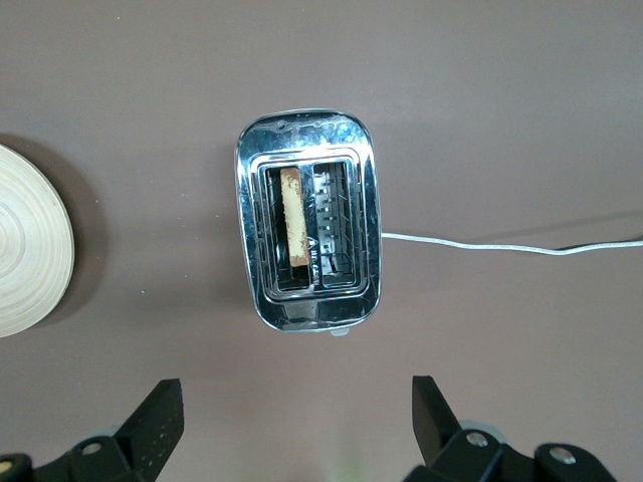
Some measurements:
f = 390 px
lens-to-surface at (527, 256) distance	25.0 inches
the surface at (228, 347) distance to camera	25.2 inches
viewer distance to the surface at (466, 314)	25.5 inches
the surface at (482, 371) camera depth	26.4 inches
estimated depth of the surface at (426, 209)	24.0 inches
distance between the surface at (228, 347) and the surface at (466, 314)	15.7 inches
lens-to-surface at (441, 266) distance	24.8 inches
the surface at (538, 405) depth (from camera)	27.1 inches
